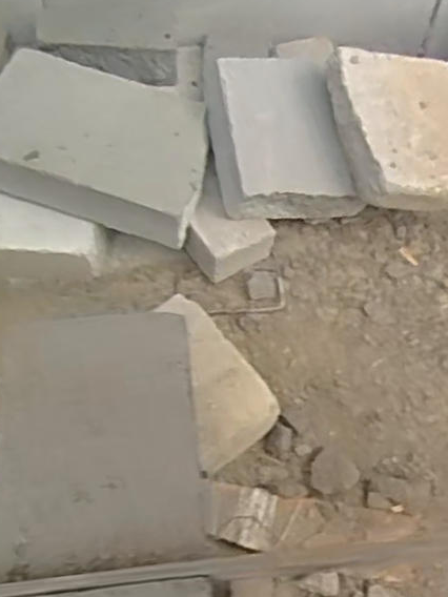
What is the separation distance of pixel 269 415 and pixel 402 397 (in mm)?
198

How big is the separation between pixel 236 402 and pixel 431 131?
0.446 meters

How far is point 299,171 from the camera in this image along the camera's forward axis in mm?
938

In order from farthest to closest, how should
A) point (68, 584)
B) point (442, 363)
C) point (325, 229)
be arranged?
point (325, 229), point (442, 363), point (68, 584)

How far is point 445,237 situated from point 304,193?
0.266 meters

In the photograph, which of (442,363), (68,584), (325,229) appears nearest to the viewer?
(68,584)

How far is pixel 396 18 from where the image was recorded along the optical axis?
1.105 meters

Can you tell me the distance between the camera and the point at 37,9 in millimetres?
1109

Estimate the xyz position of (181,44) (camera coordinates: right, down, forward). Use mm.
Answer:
(-72, -429, 1159)

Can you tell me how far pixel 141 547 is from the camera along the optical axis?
318mm

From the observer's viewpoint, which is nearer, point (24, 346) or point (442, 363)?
point (24, 346)

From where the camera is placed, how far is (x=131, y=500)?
329 mm

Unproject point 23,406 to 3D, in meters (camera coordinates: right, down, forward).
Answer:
(-0.101, 0.054, 0.352)

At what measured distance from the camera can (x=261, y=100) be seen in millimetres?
950

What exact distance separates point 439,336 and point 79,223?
0.524 m

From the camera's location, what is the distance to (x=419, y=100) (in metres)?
0.926

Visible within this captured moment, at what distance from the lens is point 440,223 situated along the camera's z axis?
1063 millimetres

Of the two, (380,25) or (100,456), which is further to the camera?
(380,25)

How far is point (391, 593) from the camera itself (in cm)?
78.6

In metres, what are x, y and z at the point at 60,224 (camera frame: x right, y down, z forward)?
(-0.228, -0.103, 0.965)

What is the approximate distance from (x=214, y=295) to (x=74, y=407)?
0.652 meters

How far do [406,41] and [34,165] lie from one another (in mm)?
656

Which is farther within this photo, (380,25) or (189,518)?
(380,25)
